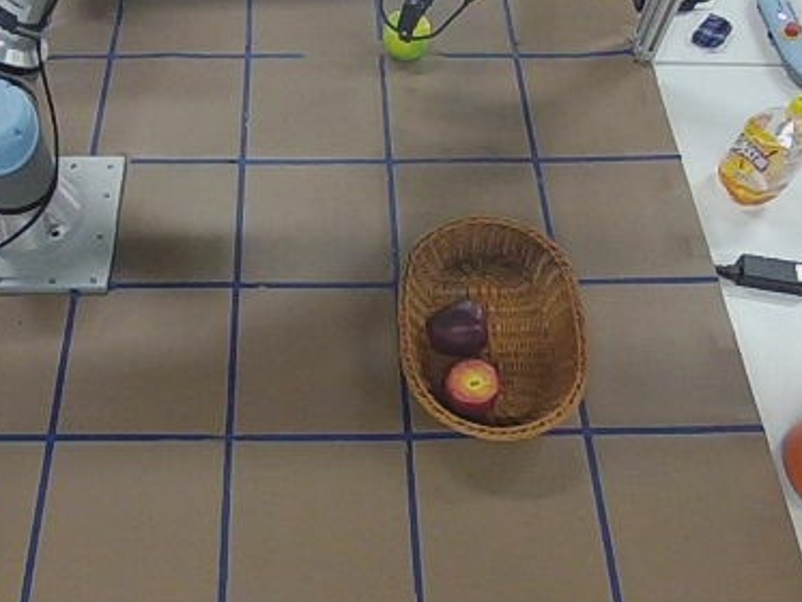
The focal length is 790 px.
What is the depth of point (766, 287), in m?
1.262
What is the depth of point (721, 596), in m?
0.955
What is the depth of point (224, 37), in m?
1.446
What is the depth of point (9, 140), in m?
1.023
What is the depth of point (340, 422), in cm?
107.2
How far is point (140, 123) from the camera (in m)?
1.338
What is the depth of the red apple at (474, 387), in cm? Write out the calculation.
Endpoints: (446, 387), (502, 387)
Real span ≈ 7.1 cm
Span in the image = 502 − 446 = 56 px
Depth = focal length × real span / span in the image = 790 × 7.1 / 56 = 100.2 cm
